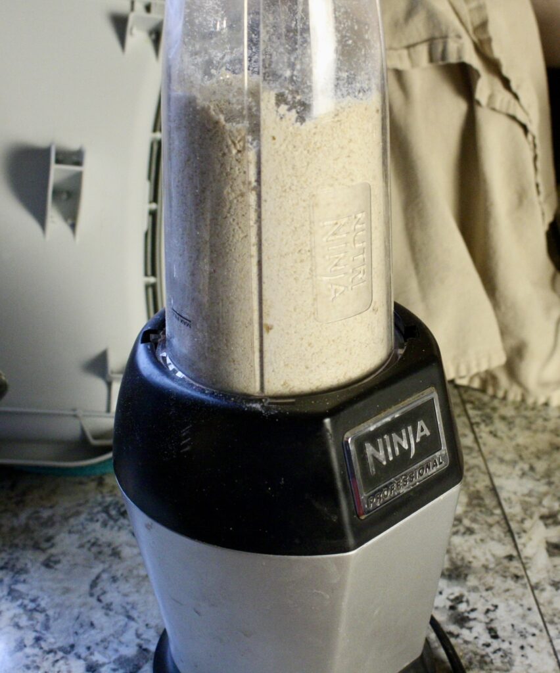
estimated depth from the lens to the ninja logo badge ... 478 mm
